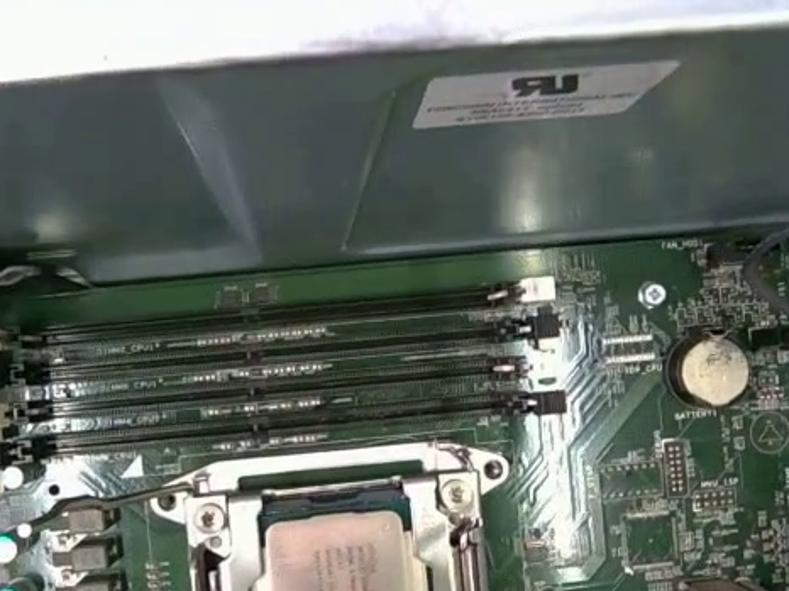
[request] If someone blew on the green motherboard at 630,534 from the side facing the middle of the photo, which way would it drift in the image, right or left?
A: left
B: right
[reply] B
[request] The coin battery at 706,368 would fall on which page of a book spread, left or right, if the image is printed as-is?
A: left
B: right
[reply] B
